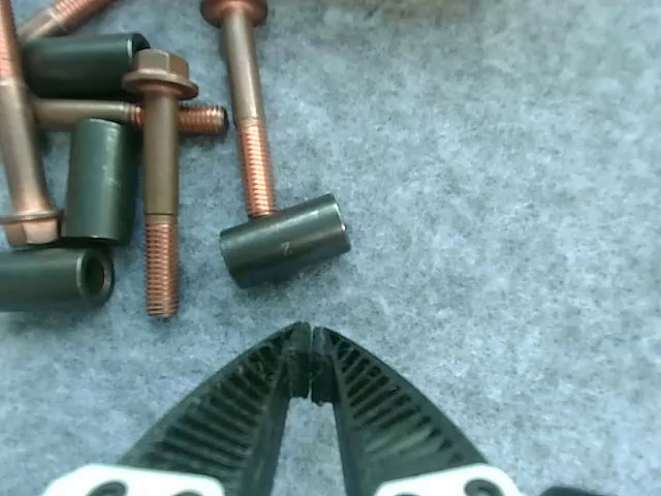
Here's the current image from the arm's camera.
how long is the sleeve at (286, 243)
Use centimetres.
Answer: That's around 3.5 centimetres.
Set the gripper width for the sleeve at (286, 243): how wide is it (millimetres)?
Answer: Looks like 17 millimetres.
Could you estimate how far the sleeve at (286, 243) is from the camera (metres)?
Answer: It's roughly 0.129 metres from the lens.
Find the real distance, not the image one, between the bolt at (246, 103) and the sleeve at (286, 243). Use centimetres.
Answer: About 4.7 centimetres.
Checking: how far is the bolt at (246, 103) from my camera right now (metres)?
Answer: Estimated at 0.142 metres.
